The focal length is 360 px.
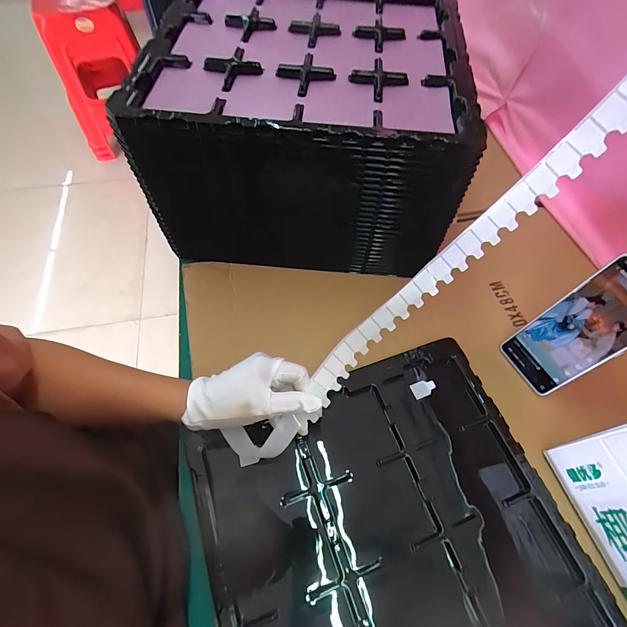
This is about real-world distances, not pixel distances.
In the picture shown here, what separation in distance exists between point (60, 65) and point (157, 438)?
5.036 ft

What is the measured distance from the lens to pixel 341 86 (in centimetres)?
40.3

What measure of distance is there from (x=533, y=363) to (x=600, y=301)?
0.098 m

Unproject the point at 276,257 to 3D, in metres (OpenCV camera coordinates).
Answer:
(-0.057, -0.086, 0.553)

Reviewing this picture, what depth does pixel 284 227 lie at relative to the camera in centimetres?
50.4

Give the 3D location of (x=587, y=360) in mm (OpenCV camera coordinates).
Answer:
(299, 52, 377)

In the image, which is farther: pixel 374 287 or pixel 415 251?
pixel 374 287

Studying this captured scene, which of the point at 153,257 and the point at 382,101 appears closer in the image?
the point at 382,101

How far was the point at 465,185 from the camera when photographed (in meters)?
0.382

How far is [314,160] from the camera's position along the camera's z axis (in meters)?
0.385

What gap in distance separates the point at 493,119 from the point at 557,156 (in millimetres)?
462

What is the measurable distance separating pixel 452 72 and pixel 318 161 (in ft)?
0.588

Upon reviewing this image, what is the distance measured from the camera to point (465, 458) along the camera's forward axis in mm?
583

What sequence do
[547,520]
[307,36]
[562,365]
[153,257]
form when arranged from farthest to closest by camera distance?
[153,257], [307,36], [562,365], [547,520]

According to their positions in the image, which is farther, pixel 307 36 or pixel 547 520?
pixel 307 36

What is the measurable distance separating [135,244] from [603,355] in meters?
1.619

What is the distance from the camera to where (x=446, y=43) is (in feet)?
1.399

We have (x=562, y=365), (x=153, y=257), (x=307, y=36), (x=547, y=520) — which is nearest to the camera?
(x=547, y=520)

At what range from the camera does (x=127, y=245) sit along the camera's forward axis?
157.7 centimetres

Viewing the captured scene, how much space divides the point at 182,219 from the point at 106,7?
1.103m

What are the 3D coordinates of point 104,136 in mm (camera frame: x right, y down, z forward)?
(-817, -689, 1441)

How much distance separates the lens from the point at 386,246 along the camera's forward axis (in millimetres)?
465

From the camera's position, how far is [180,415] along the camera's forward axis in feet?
1.144
